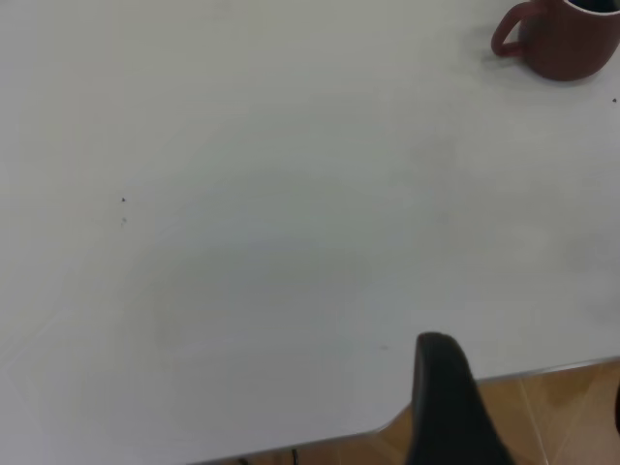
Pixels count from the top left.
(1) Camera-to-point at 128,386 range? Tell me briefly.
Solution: The scene depth at the point at 128,386 is 464 mm.
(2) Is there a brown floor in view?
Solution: Yes.
